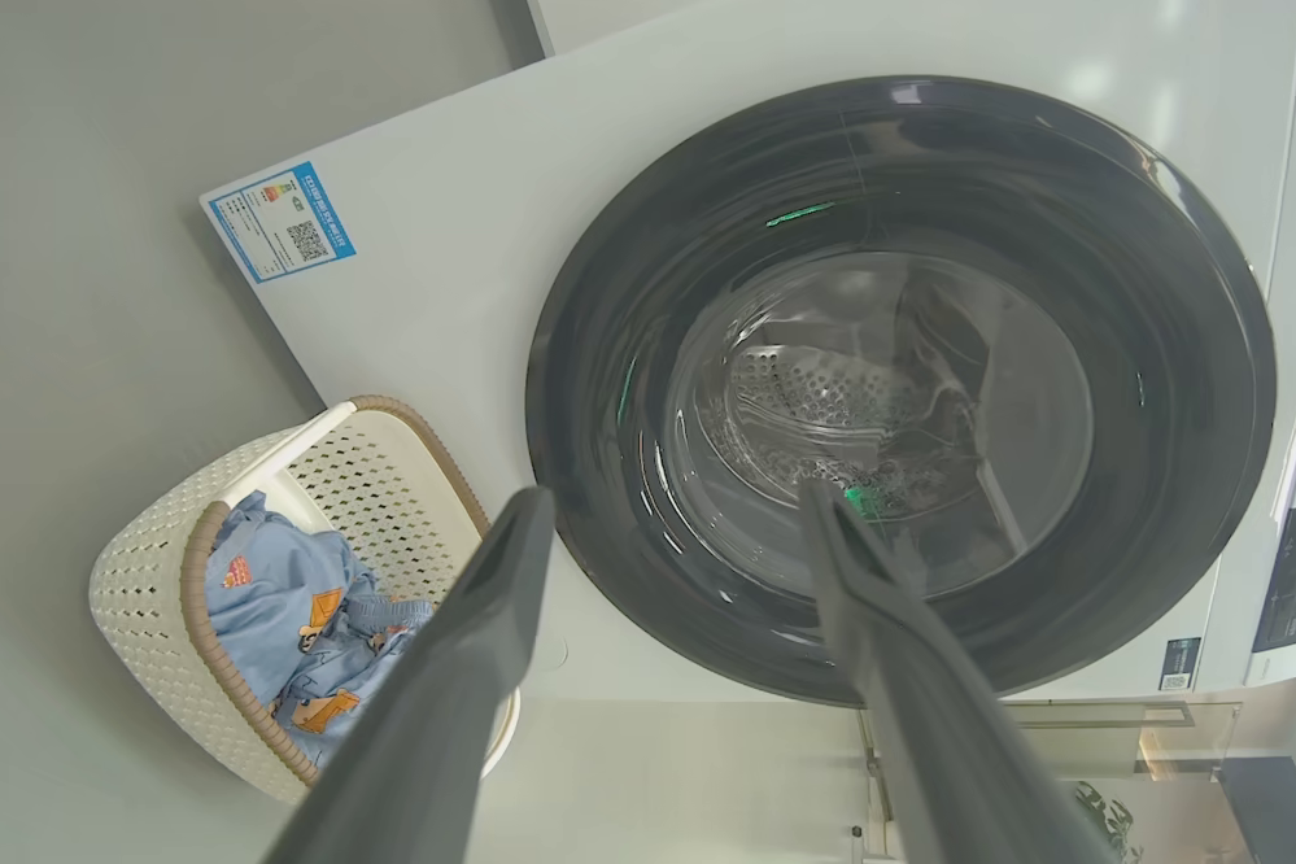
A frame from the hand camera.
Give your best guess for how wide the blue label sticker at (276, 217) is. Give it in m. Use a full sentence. From the image, the width of the blue label sticker at (276, 217) is estimated at 0.06 m.
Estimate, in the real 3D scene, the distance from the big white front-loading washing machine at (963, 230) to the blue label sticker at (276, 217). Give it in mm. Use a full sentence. Going straight from the big white front-loading washing machine at (963, 230) to the blue label sticker at (276, 217) covers 453 mm.
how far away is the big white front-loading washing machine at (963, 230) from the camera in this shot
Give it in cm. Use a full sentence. The big white front-loading washing machine at (963, 230) appears at a camera distance of 37 cm.
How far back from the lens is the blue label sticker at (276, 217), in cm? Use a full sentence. The blue label sticker at (276, 217) is at a depth of 44 cm.
